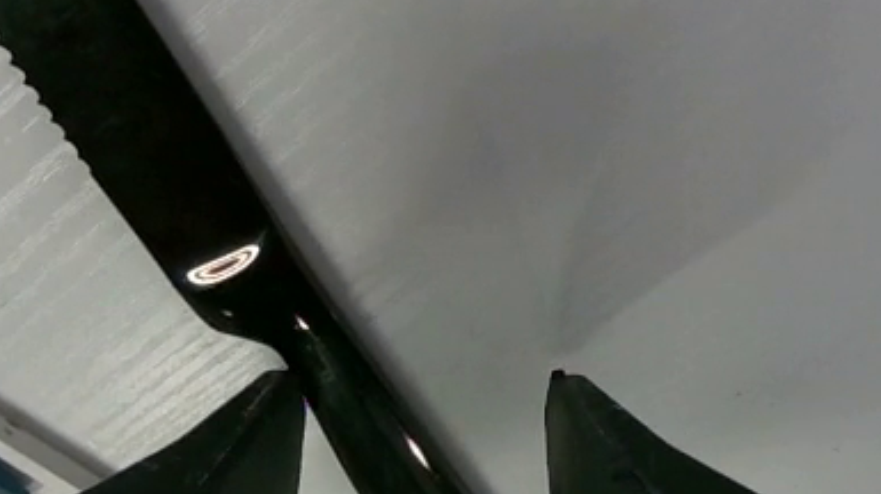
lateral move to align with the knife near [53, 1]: 4.8 cm left.
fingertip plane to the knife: 2.1 cm.
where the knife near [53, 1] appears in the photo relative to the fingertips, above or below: Above.
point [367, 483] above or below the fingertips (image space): Below.
